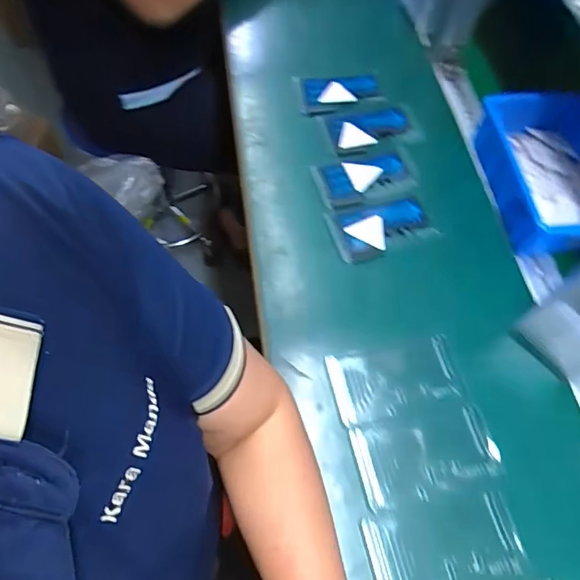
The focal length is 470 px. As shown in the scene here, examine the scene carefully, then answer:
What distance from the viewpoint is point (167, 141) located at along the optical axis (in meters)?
0.910

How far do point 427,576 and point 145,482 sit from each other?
28.1 cm

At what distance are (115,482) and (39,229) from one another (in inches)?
5.02

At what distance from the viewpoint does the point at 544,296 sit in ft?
1.622

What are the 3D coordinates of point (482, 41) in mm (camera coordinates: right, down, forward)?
(258, -332, 638)

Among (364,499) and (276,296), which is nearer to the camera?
(364,499)

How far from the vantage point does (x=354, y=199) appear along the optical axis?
570mm

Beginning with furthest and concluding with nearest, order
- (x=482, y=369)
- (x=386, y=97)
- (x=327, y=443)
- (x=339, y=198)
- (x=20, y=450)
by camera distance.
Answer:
(x=386, y=97) → (x=339, y=198) → (x=482, y=369) → (x=327, y=443) → (x=20, y=450)

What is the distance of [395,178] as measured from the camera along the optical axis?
582 mm

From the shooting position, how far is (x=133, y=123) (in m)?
0.882

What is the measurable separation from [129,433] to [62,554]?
62 mm

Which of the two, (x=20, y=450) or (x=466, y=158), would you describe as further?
(x=466, y=158)

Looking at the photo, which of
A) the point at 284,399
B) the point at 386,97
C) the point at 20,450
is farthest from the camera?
the point at 386,97

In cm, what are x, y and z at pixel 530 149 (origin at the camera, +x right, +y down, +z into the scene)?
(29.1, -17.1, 58.2)

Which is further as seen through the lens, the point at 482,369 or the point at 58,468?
the point at 482,369

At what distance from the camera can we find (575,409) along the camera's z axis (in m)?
0.478

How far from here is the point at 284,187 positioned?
0.588 meters

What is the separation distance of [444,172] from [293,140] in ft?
0.645

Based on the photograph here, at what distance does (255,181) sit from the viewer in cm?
58.5

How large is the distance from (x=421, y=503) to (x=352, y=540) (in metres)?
0.070

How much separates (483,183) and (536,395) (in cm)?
24.5

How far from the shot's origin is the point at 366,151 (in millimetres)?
601

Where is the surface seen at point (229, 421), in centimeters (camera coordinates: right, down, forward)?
(-4.5, 9.6, 34.6)
